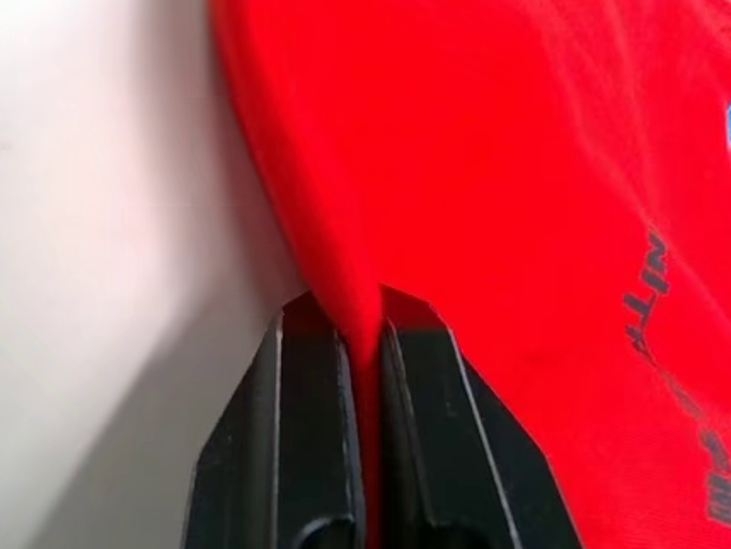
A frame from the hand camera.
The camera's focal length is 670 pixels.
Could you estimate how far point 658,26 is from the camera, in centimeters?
22.4
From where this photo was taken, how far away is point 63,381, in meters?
0.076
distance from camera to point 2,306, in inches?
2.9
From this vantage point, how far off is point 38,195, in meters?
0.082
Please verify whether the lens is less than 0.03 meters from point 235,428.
no
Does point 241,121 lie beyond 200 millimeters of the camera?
no
